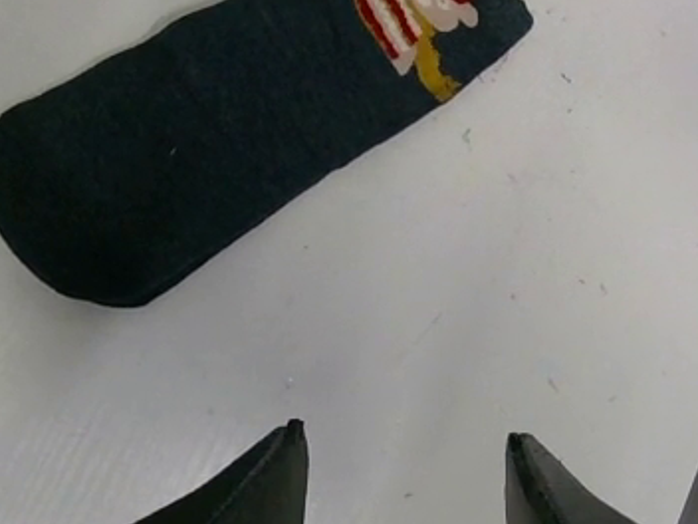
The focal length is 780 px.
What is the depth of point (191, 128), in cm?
30.0
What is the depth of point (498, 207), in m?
0.376
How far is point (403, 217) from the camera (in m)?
0.352
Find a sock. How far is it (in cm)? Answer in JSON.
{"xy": [123, 175], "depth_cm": 28.9}
